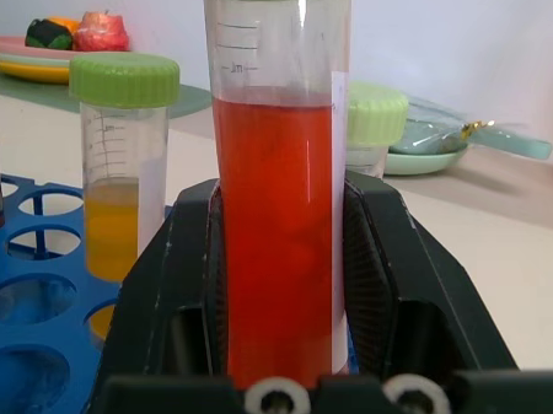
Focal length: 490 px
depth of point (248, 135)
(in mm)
Somewhere near 85 mm.

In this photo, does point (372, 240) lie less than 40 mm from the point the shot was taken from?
no

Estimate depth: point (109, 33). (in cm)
Roughly 66.1 cm from the viewpoint.

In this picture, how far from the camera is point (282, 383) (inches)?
It's roughly 2.5 in from the lens.

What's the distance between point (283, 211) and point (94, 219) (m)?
0.089 m

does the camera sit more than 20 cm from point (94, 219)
no

